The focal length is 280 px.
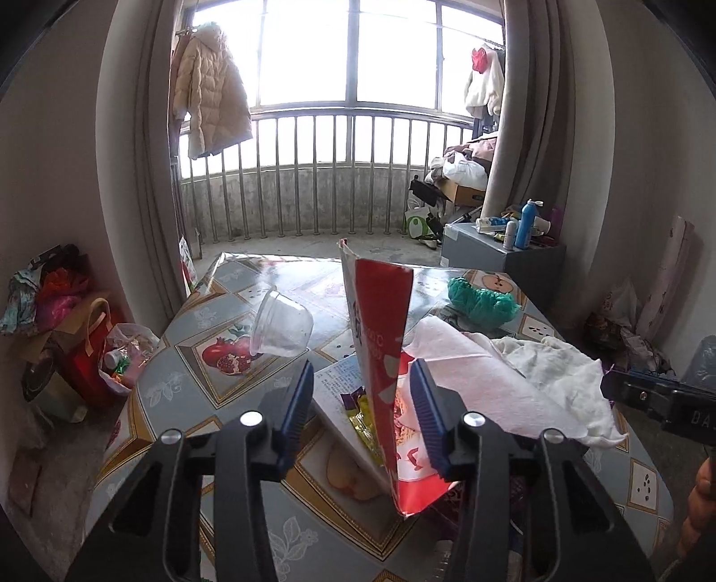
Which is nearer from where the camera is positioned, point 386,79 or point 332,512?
point 332,512

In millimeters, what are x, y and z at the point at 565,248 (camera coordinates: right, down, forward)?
(1053, -276, 1084)

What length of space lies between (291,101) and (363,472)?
241.2 cm

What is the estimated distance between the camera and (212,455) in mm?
63

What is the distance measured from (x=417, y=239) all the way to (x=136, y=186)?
1.958m

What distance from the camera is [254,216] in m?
2.114

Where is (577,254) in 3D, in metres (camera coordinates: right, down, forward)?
(1.113, -0.246, 1.049)

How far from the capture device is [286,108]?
1.732 meters

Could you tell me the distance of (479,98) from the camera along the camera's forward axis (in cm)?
146.5

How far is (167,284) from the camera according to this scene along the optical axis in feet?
3.571

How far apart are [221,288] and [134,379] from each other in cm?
67.3

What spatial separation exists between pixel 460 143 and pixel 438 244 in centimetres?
94.3

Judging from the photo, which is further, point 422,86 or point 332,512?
point 422,86

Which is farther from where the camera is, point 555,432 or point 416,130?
point 416,130

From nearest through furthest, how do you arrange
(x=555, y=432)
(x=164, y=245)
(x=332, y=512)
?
1. (x=555, y=432)
2. (x=332, y=512)
3. (x=164, y=245)

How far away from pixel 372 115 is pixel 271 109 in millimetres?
802

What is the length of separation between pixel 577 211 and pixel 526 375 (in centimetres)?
139.9

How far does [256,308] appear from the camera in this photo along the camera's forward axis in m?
0.406

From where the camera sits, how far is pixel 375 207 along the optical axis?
2.192 meters

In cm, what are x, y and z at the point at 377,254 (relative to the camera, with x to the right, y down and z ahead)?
(13.9, -33.1, 185.6)

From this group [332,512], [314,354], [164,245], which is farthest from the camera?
[164,245]

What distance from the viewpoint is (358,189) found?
2094mm

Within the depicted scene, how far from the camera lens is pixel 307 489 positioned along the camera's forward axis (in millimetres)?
183
